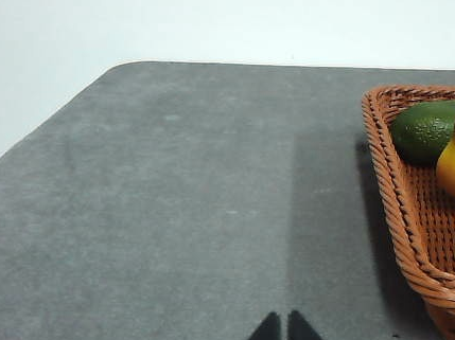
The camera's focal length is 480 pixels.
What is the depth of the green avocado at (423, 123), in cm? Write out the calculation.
Physical span: about 5.5 cm
Endpoints: (408, 161), (432, 101)
Span in pixels = sqrt((432 - 408)^2 + (161 - 101)^2) = 65 px
Depth = focal length * physical span / span in pixels = 480 * 5.5 / 65 = 40.6 cm
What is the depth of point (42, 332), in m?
0.272
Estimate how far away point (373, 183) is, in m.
0.417
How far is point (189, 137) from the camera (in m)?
0.492
